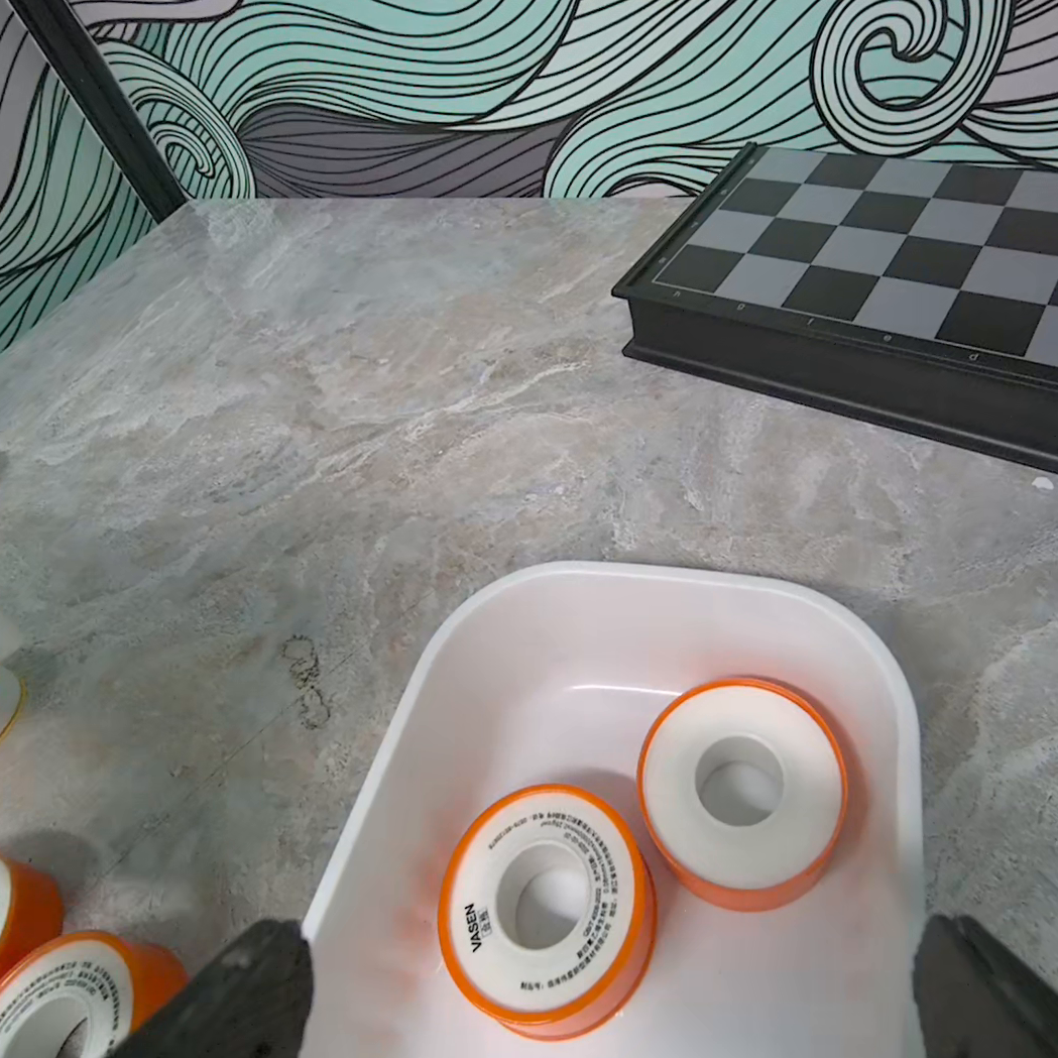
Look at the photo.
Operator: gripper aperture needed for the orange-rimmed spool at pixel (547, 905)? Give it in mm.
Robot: 70 millimetres
